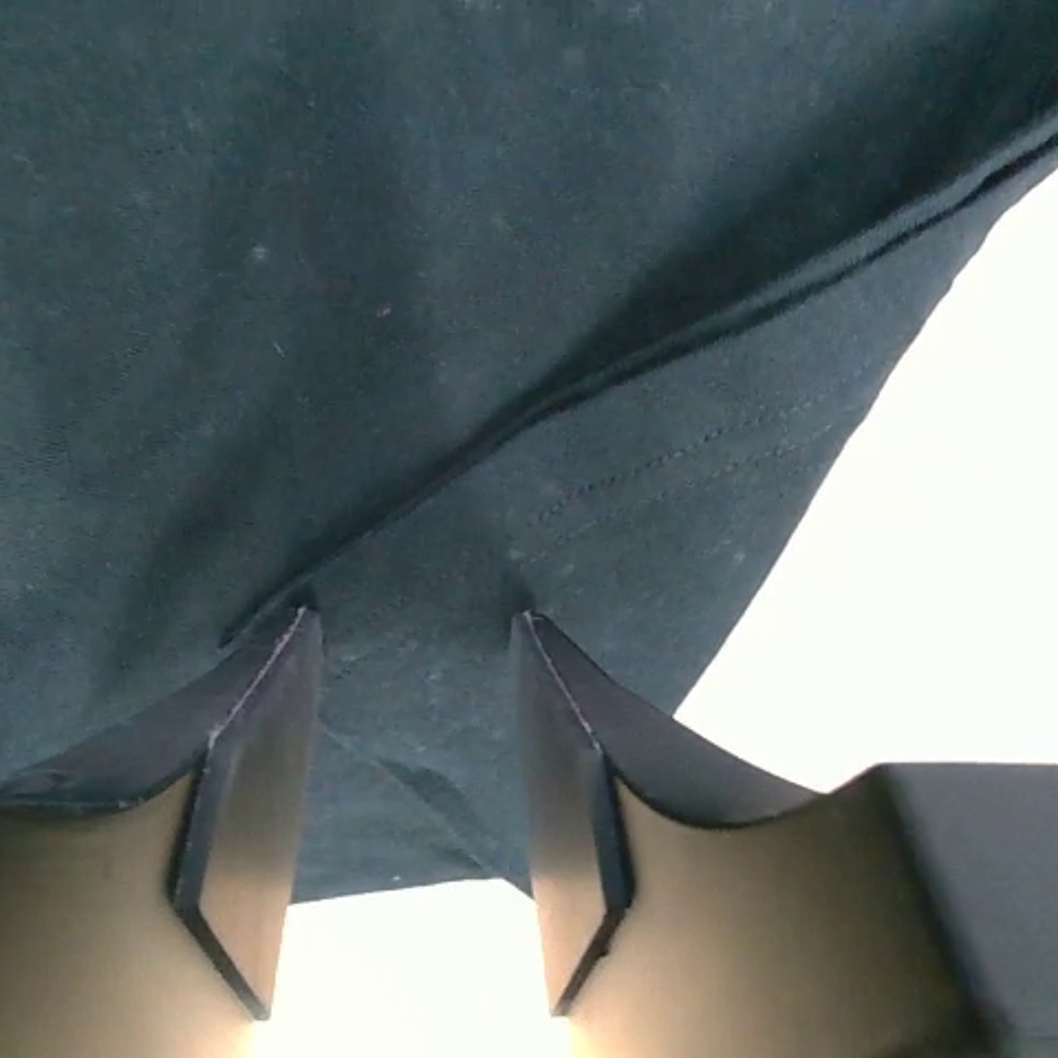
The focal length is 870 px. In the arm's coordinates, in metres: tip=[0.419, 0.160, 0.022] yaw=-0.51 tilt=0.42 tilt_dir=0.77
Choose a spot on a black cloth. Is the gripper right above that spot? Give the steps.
Black cloth: pixel (270, 289)
Where the gripper would land: (406, 624)
Gap right in the image ≈ -0.019 m
Gap up in the image ≈ 0.058 m
Image right, in the arm's axes = (cos(yaw), sin(yaw)) = (cos(-0.51), sin(-0.51)) = (0.873, -0.488)
Image up, in the arm's axes = (-sin(yaw), cos(yaw)) = (0.488, 0.873)
Move = gap right * image right + gap up * image up = -0.019 * (0.873, -0.488) + 0.058 * (0.488, 0.873) = (0.012, 0.060) m
New position = tip + move = (0.419, 0.160) + (0.012, 0.060) = (0.431, 0.220) m
Length of the move = sqrt(0.012^2 + 0.060^2) = 0.061 m
Lined up (within 0.02 m)? 0.061 >= 0.02, so no
